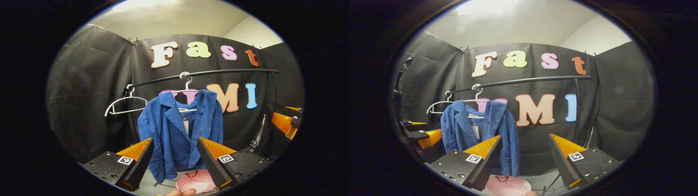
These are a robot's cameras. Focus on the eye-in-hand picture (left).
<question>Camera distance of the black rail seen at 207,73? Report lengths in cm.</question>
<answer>The estimated depth of the black rail seen at 207,73 from the camera is 32.4 cm.</answer>
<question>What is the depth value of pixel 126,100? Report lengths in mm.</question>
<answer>The estimated depth of pixel 126,100 from the camera is 694 mm.</answer>
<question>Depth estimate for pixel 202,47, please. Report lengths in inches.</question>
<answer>The camera is separated from pixel 202,47 by 26.1 in.</answer>
